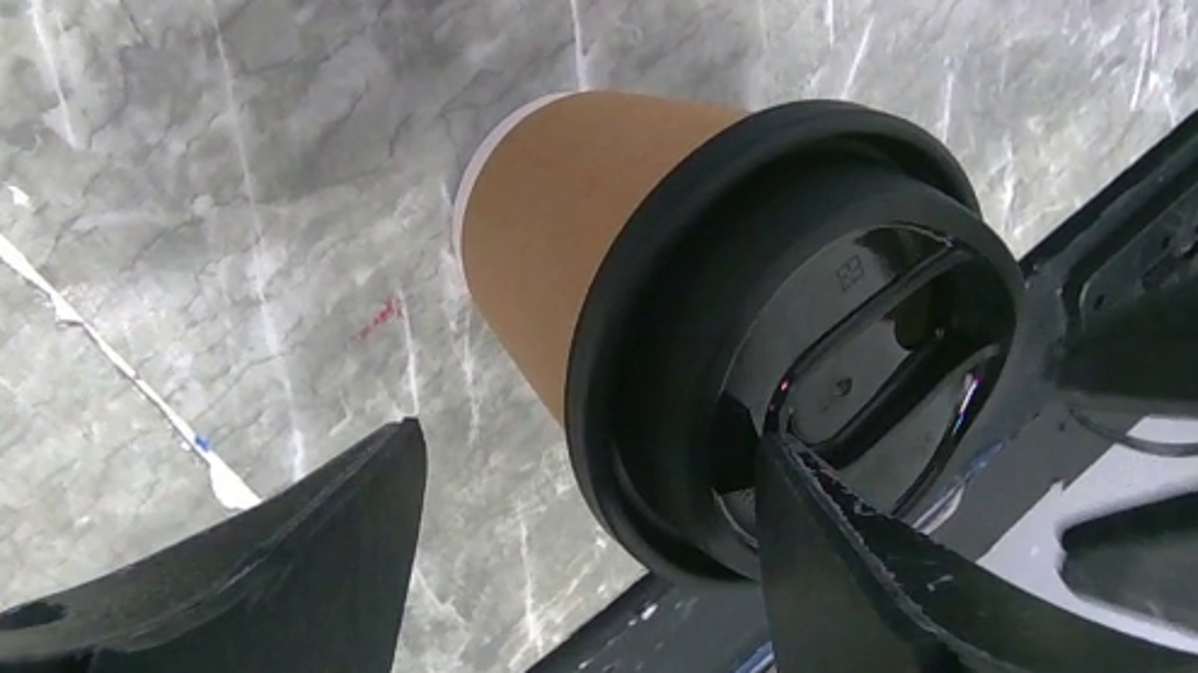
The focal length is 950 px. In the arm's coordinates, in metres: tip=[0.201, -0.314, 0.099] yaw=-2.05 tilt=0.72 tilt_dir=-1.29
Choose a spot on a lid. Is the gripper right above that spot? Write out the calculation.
Lid: at (821, 335)
Going straight down, the gripper lands at: (586, 450)
Error right in the picture ≈ 0.034 m
Error up in the picture ≈ 0.018 m
Picture right, in the arm's axes = (cos(yaw), sin(yaw)) = (cos(-2.05), sin(-2.05)) = (-0.461, -0.887)
Picture up, in the arm's axes = (-sin(yaw), cos(yaw)) = (0.887, -0.461)
Move = error right × picture right + error up × picture up = 0.034 × (-0.461, -0.887) + 0.018 × (0.887, -0.461) = (0.000, -0.038) m
Goal = tip + move = (0.201, -0.314) + (0.000, -0.038) = (0.201, -0.352) m
Length of the move = √(0.000² + (-0.038)²) = 0.038 m
Lined up (within 0.02 m)? 0.038 ≥ 0.02, so no
